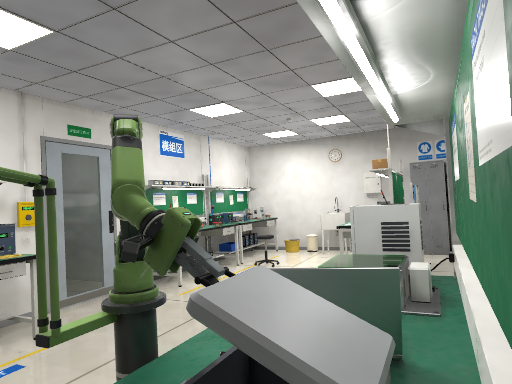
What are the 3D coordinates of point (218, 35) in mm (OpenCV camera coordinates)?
(-315, -1313, 3057)

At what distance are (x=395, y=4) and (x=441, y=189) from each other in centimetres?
707.2

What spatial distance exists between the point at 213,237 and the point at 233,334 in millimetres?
7215

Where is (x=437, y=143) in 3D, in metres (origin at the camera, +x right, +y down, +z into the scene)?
(3.658, -0.977, 7.340)

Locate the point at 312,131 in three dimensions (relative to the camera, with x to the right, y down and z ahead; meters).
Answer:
(1.180, -1.263, 7.606)

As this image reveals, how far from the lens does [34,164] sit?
168.65 inches

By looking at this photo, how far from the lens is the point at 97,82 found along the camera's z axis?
402.2 cm

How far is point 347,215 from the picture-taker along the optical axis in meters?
7.753

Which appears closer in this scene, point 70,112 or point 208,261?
point 208,261

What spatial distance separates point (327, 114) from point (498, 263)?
590.9 cm

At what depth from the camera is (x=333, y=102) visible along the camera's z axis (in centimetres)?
539.1

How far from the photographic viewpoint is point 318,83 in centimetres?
445.6

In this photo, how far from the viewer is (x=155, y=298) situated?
3.214 ft

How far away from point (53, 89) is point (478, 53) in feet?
15.129

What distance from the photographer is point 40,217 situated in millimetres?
825

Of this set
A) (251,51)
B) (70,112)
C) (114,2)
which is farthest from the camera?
(70,112)

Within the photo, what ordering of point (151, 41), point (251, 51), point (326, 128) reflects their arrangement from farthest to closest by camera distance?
1. point (326, 128)
2. point (251, 51)
3. point (151, 41)

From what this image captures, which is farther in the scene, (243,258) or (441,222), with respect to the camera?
(243,258)

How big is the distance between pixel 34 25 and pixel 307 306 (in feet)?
10.196

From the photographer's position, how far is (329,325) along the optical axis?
52.7cm

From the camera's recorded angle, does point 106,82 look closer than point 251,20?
No

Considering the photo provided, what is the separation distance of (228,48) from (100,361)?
285.4 cm

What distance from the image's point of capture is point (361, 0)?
2.042ft
